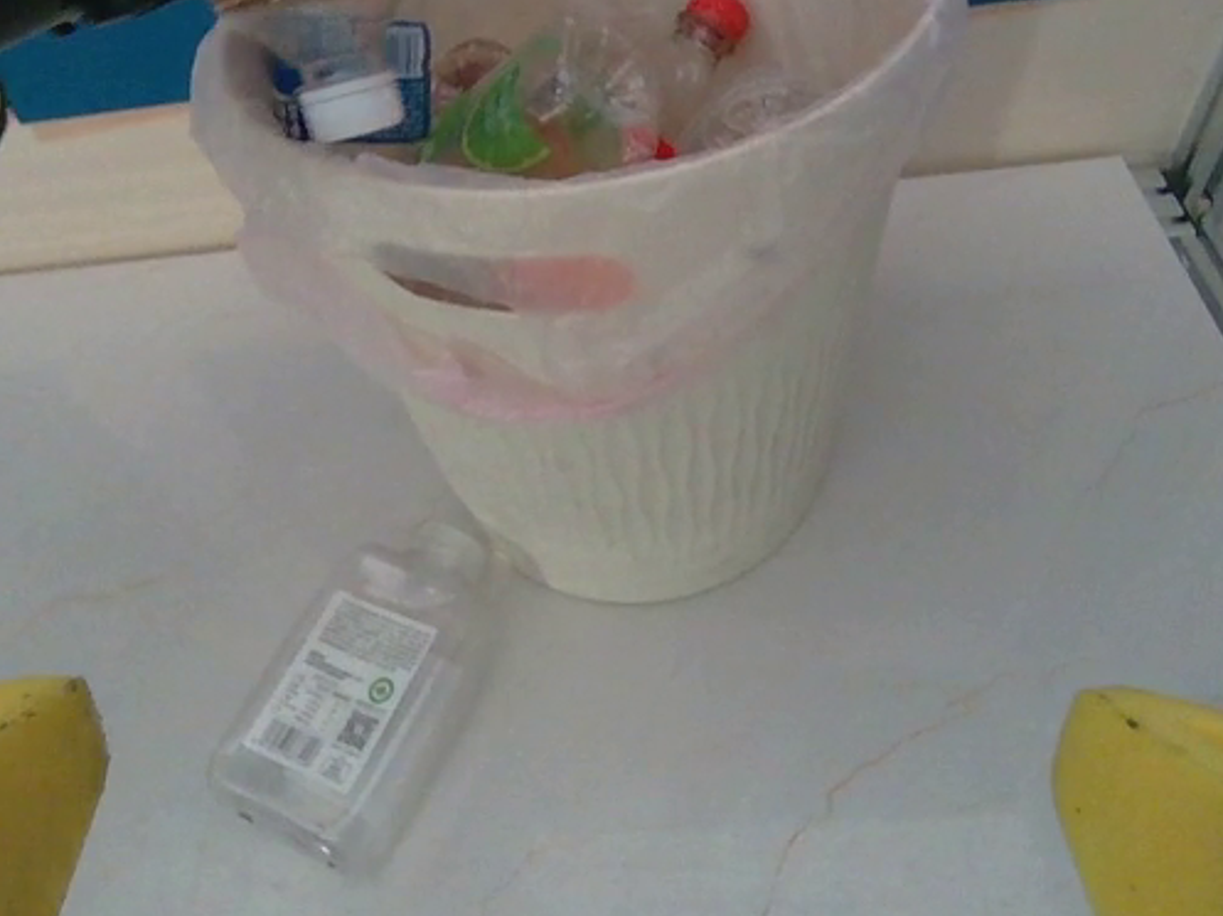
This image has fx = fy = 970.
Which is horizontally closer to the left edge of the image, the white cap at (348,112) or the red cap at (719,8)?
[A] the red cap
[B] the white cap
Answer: B
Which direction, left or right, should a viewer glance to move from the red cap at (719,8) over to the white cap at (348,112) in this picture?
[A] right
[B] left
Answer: B
